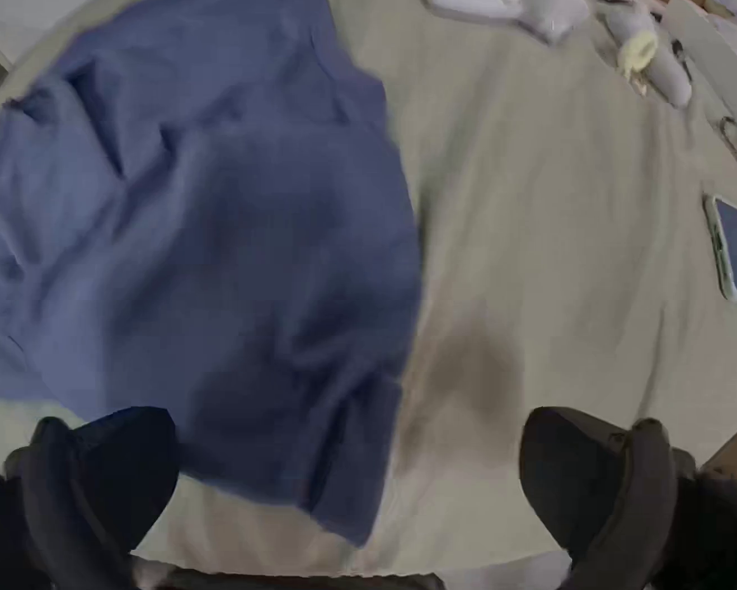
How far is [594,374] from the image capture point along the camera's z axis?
0.114 m

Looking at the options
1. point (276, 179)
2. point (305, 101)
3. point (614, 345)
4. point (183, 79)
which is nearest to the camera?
point (614, 345)

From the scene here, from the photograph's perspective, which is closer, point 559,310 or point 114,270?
point 559,310

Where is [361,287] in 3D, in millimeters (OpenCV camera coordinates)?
(-4, -4, 166)

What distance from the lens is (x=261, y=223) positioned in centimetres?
17.1

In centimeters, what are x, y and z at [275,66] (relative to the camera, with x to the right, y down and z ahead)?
(-5.3, -13.3, 14.8)

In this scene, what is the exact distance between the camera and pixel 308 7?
16.7cm

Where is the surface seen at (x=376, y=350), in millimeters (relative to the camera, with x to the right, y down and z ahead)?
(4, 27, 155)

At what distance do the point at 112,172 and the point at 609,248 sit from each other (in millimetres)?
311

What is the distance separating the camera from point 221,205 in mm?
171

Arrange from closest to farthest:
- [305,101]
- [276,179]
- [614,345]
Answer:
[614,345] < [305,101] < [276,179]

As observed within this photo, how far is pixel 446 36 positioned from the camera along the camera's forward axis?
158 millimetres

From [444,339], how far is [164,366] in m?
0.146

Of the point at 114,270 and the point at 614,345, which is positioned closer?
the point at 614,345

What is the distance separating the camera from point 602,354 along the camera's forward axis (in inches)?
4.52

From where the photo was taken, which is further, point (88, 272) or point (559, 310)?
point (88, 272)

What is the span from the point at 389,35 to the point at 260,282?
0.571 feet

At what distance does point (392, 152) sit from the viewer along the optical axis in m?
0.137

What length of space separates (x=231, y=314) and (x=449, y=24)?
236 millimetres

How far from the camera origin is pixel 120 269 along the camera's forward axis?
154mm

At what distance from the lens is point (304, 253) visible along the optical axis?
16.8 centimetres

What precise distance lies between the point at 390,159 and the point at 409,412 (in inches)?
4.27

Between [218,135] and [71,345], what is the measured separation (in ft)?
0.569
